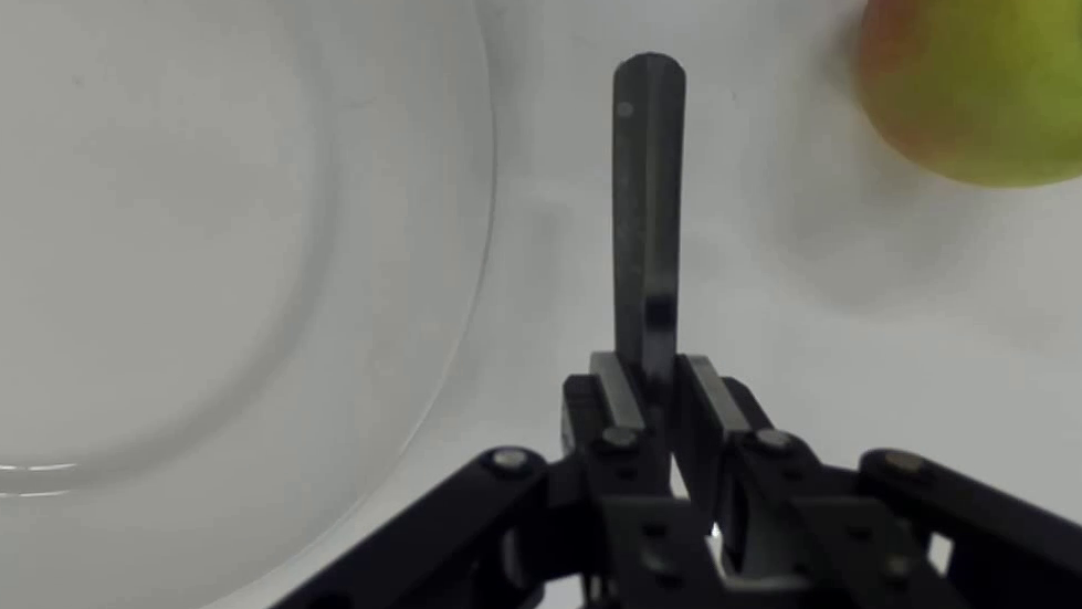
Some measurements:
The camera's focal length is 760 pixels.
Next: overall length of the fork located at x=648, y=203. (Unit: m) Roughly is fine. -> Probably 0.07 metres.
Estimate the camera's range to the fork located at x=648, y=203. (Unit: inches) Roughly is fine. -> Looks like 6 inches.
